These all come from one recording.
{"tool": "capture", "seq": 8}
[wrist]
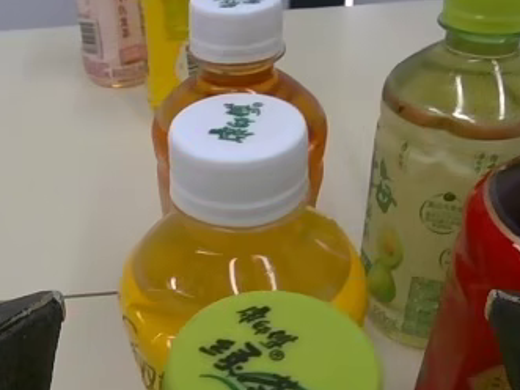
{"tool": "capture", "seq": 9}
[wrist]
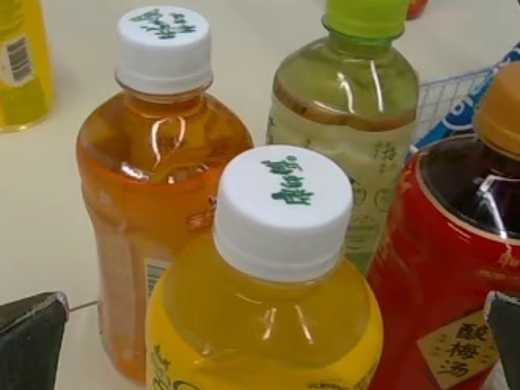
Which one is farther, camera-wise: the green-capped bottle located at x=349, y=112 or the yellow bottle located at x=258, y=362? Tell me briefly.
The green-capped bottle, by depth.
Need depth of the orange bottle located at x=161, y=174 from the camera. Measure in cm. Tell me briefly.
It's 20.2 centimeters away.
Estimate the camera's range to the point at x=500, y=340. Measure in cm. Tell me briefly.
I'd say 10.0 centimeters.
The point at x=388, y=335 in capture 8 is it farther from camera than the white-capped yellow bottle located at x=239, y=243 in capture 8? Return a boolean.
True
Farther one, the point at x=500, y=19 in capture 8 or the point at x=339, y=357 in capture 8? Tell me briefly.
The point at x=500, y=19 in capture 8 is deeper.
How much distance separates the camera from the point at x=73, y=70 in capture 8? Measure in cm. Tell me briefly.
It's about 53.7 centimeters away.
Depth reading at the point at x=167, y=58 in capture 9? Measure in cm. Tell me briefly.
Maybe 19.0 centimeters.
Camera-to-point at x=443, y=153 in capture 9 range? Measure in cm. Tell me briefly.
20.9 centimeters.
